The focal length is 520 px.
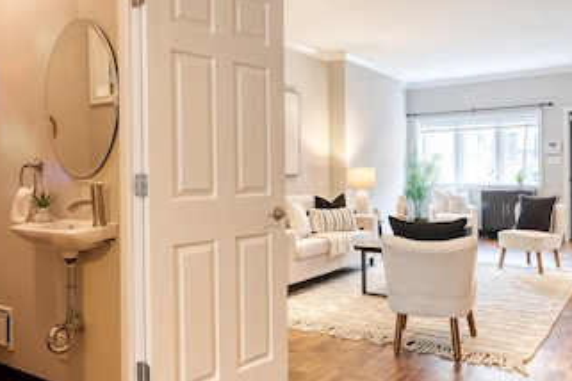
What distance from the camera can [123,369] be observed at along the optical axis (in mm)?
2138

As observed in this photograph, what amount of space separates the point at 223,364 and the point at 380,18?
4.36 meters

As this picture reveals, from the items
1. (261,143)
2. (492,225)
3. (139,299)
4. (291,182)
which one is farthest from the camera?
(492,225)

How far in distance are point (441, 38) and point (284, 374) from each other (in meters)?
5.08

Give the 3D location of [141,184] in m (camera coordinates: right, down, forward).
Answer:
(-0.57, -0.03, 2.06)

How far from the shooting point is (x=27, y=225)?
248 cm

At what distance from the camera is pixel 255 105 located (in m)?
2.49

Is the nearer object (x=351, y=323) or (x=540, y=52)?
(x=351, y=323)

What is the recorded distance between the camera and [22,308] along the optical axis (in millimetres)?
2726

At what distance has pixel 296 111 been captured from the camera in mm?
6669

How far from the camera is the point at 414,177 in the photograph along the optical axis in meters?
8.88

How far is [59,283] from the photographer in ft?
8.30

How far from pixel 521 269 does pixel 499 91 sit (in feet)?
13.0

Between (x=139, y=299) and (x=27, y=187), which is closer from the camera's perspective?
(x=139, y=299)

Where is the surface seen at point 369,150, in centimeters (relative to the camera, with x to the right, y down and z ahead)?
(129, -62, 799)

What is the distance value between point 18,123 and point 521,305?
13.0ft

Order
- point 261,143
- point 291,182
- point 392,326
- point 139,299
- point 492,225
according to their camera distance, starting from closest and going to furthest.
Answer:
point 139,299 < point 261,143 < point 392,326 < point 291,182 < point 492,225

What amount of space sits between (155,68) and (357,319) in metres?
2.71

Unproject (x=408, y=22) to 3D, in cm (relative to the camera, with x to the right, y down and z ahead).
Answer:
(136, -187, 571)

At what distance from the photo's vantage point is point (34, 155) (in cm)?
268

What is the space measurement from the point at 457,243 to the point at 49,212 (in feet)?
7.30

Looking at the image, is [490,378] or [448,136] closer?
[490,378]

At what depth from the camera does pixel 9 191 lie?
2.81 m
